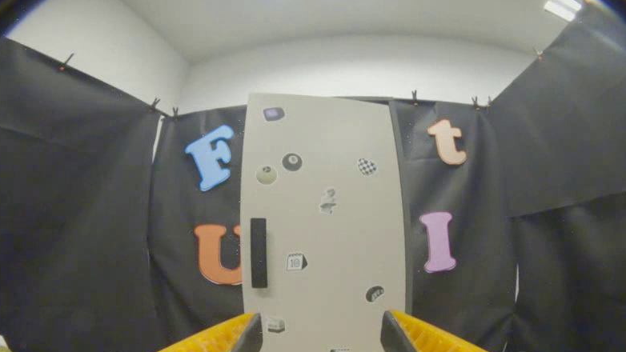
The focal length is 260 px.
Q: Give the depth of the spot at pixel <423, 108> relative to the camera. [inches] Use a full sentence.
A: In camera coordinates, the spot at pixel <423, 108> has a depth of 47.5 in.
Q: What's the camera depth reading for the spot at pixel <425, 292> in inches? Use a full sentence.
A: The depth of the spot at pixel <425, 292> is 36.4 in.
Q: Estimate the depth separation of the spot at pixel <459, 130> relative to the spot at pixel <495, 291>. [inches] Use a full sentence.
A: With the spot at pixel <495, 291> set to zero depth, the spot at pixel <459, 130> sits at 11.2 in.
Q: what depth is the spot at pixel <131, 231> at
[inches] Use a full sentence.
A: The photo places the spot at pixel <131, 231> at a depth of 36.5 in.
Q: what depth is the spot at pixel <465, 247> at
[inches] Use a full sentence.
A: The camera is separated from the spot at pixel <465, 247> by 37.6 in.
Q: what depth is the spot at pixel <517, 131> at
[inches] Use a full sentence.
A: The spot at pixel <517, 131> sits 34.9 in from the camera.
Q: If I drew a straight line from the spot at pixel <495, 291> to the spot at pixel <465, 247>, how long would it be in inches? Use a full sentence.
A: The distance from the spot at pixel <495, 291> to the spot at pixel <465, 247> is 12.2 in.
